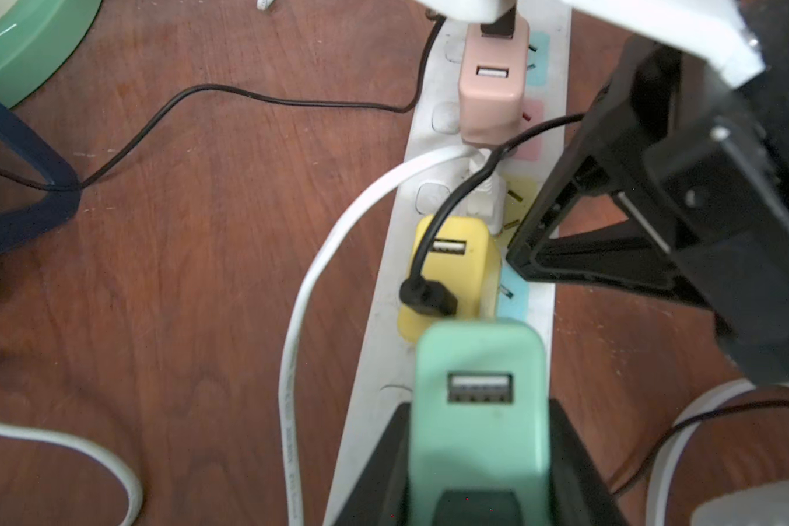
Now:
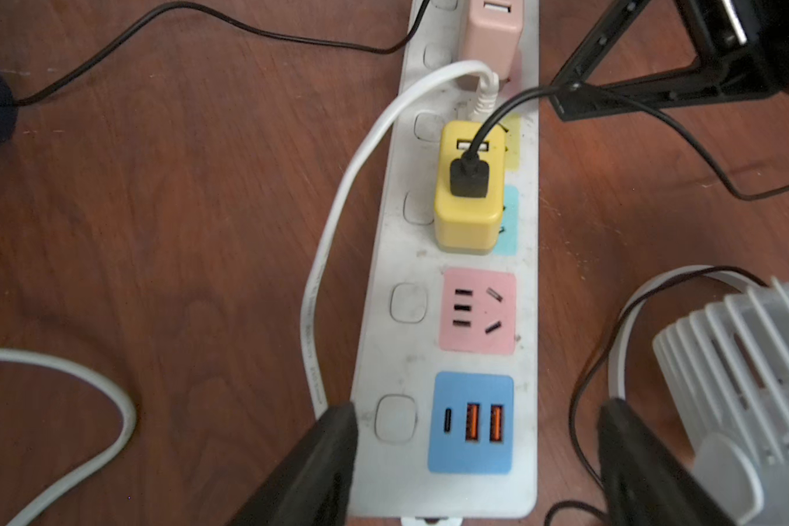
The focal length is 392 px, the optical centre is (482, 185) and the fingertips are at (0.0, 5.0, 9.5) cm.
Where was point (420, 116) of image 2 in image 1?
[423, 188]
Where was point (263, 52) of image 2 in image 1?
[286, 120]
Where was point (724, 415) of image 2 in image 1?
out of view
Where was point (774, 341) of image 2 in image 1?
out of view
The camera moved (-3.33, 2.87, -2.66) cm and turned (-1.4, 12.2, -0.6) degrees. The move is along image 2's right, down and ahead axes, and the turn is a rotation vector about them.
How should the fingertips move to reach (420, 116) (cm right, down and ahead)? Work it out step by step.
Match in image 1: (423, 188)
Lens distortion: small
Corrected for the turn = (423, 188) rotated by (1.4, -12.2, 0.6) degrees = (333, 177)
Disparity in x = 333 - 420 = -87 px
Pixels from centre = 333 - 482 = -149 px
Depth = (focal length * move right - pixels from centre * move ahead) / disparity = (392 * (-3.33) - (-149) * (-2.66)) / (-87) = (-1305.36 - 396.34) / (-87) = -1701.7 / (-87) = 19.6 cm
Right of the camera ~ -3.1 cm
Down from the camera ~ -3.2 cm
Offset = (right, down, depth) - fingertips = (-3.1, -3.2, 19.6) - (0.0, 5.0, 9.5) = (-3.1, -8.2, 10.1) cm
Between the fingers? no
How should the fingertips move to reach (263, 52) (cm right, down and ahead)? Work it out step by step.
Match in image 1: (286, 120)
Lens distortion: small
Corrected for the turn = (286, 120) rotated by (1.4, -12.2, 0.6) degrees = (167, 97)
Disparity in x = 167 - 263 = -96 px
Pixels from centre = 167 - 482 = -315 px
Depth = (focal length * move right - pixels from centre * move ahead) / disparity = (392 * (-3.33) - (-315) * (-2.66)) / (-96) = (-1305.36 - 837.9) / (-96) = -2143.26 / (-96) = 22.3 cm
Right of the camera ~ -12.5 cm
Down from the camera ~ -7.1 cm
Offset = (right, down, depth) - fingertips = (-12.5, -7.1, 22.3) - (0.0, 5.0, 9.5) = (-12.5, -12.1, 12.8) cm
Between the fingers? no
